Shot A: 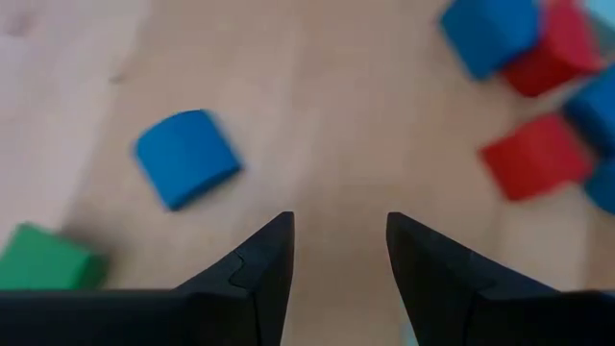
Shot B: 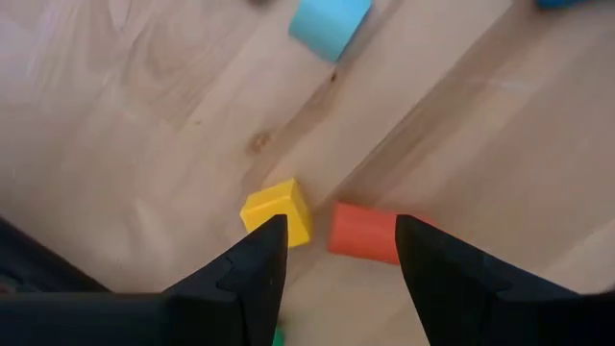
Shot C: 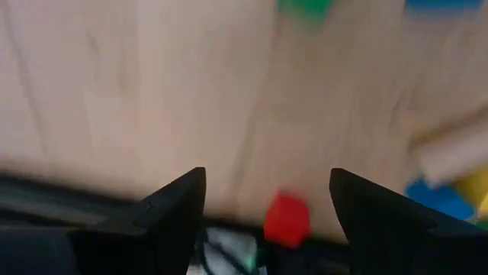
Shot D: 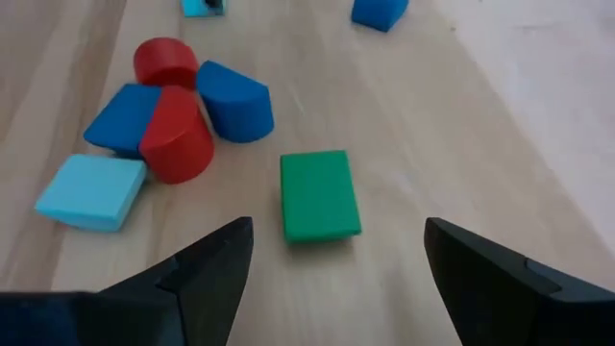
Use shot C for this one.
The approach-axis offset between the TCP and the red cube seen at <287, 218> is 8 centimetres.
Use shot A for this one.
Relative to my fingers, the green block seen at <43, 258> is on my left.
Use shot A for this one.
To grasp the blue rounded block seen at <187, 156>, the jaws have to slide left.
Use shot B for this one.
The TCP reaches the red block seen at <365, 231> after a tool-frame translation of 2 centimetres to the right, 3 centimetres down and 5 centimetres forward.
